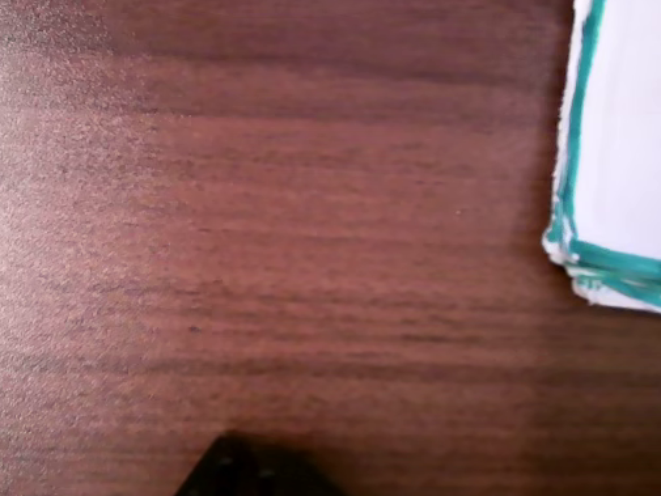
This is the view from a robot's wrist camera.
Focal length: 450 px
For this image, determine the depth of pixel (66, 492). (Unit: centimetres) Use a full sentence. The camera is separated from pixel (66, 492) by 10.6 centimetres.
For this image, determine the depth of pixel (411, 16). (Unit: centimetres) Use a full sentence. The distance from the camera to pixel (411, 16) is 11.9 centimetres.
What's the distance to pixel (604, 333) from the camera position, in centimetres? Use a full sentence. The range from the camera to pixel (604, 333) is 11.8 centimetres.
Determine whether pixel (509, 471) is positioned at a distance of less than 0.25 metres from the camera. yes
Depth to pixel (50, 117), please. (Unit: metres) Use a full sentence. Seen from the camera, pixel (50, 117) lies at a depth of 0.110 metres.
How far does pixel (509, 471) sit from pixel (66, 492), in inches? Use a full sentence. The distance separating pixel (66, 492) and pixel (509, 471) is roughly 4.2 inches.
